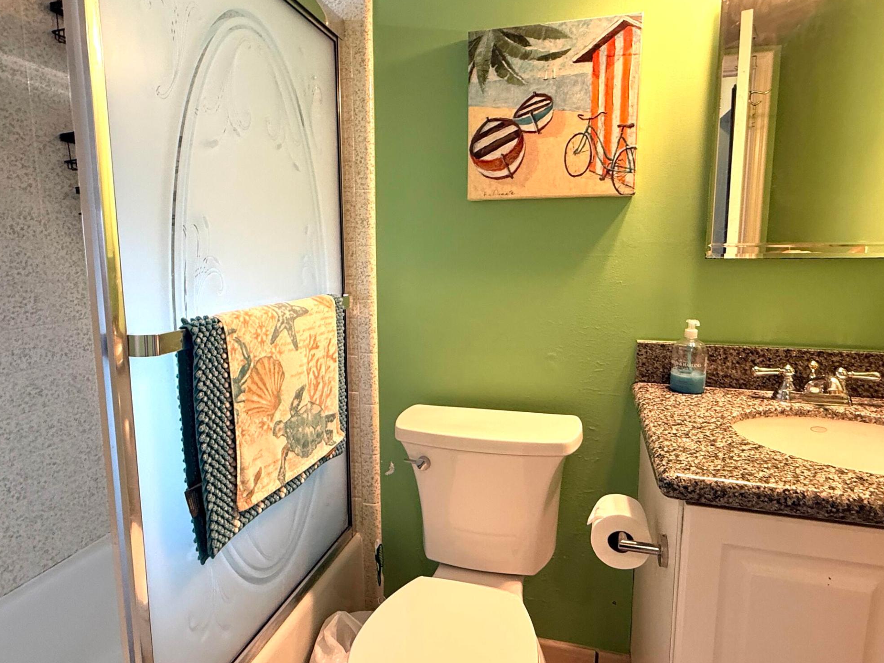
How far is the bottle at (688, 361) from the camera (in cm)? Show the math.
Edges: (692, 319), (686, 393)
True span: about 17.6 cm
Span in the image = sqrt((692 - 686)^2 + (393 - 319)^2) = 74 px
Focal length: about 520 px
Depth = focal length * true span / span in the image = 520 * 17.6 / 74 = 123.7 cm
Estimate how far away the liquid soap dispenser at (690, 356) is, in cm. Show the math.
Edges: (691, 319), (686, 393)
True span: about 17.5 cm
Span in the image = sqrt((691 - 686)^2 + (393 - 319)^2) = 74 px
Depth = focal length * true span / span in the image = 520 * 17.5 / 74 = 123.0 cm
